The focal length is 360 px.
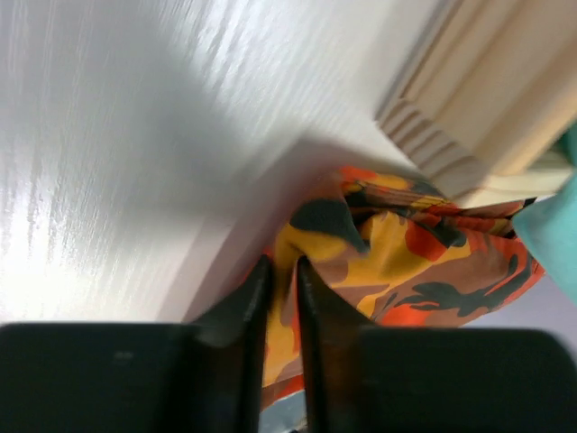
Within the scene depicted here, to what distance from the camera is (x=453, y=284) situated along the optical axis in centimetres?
24.9

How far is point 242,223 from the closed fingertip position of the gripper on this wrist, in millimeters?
24

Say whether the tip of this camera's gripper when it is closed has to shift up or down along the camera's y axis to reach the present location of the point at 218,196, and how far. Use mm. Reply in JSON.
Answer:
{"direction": "up", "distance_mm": 27}

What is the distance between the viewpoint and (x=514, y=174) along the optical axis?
0.374 feet

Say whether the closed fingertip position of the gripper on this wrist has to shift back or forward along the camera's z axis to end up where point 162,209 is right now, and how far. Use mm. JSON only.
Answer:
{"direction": "back", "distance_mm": 22}

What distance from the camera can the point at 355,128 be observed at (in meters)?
0.143

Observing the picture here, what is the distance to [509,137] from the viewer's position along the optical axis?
0.339 feet

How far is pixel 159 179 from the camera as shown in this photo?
0.382 ft

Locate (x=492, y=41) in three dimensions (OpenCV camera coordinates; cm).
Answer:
(6.1, -5.3, 10.5)

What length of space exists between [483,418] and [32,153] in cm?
10.8

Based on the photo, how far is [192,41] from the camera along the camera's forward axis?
3.50 inches

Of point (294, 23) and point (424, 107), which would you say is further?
point (424, 107)

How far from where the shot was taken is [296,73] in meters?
0.110

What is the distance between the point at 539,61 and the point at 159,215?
12.7cm

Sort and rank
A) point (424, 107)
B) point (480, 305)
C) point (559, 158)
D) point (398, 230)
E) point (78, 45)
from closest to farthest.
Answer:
point (78, 45), point (424, 107), point (559, 158), point (398, 230), point (480, 305)

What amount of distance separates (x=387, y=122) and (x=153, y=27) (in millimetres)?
91

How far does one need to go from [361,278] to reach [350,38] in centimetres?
10.9

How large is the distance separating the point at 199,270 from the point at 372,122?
10.2 cm

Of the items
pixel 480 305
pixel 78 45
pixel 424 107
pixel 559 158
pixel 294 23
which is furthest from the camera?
pixel 480 305

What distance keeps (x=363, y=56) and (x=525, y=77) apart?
1.89 inches

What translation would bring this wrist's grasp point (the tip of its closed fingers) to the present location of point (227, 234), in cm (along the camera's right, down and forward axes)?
(-2.4, -1.1, 0.7)

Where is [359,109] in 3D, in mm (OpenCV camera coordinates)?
(27, -42, 136)

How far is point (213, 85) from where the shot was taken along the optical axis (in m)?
0.100

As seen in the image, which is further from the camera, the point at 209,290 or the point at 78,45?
the point at 209,290

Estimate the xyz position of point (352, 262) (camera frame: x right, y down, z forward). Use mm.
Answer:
(29, 20, 162)

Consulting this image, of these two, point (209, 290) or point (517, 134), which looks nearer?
point (517, 134)

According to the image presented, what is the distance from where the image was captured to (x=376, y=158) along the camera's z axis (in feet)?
0.547
